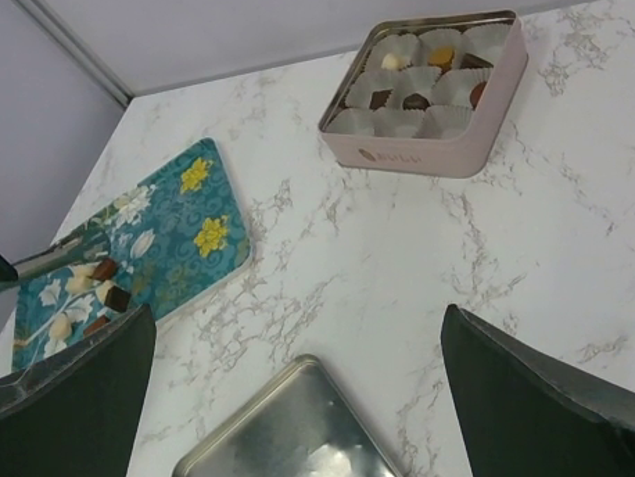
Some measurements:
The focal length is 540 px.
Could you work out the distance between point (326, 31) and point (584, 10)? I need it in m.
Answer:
Straight line: 0.341m.
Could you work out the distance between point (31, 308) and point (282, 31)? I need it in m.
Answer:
Straight line: 0.554m.
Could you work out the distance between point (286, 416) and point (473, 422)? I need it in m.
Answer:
Straight line: 0.398m.
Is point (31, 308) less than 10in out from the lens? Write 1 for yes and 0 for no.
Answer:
0
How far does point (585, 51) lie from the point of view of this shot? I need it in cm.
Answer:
57.1cm or so.
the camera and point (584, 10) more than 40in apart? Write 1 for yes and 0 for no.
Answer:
0
